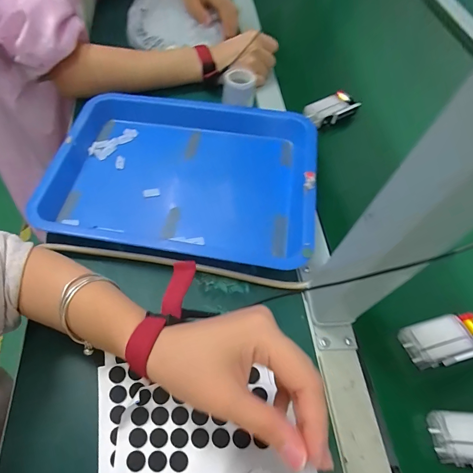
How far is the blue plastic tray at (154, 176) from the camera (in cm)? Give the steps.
Endpoints: (37, 185), (316, 219)
True size ≈ 36.0 cm
Size in pixels = sqrt((316 - 37)^2 + (219 - 185)^2) = 281 px
Focal length ≈ 320 px
Depth = focal length * true size / size in pixels = 320 * 36.0 / 281 = 41.0 cm
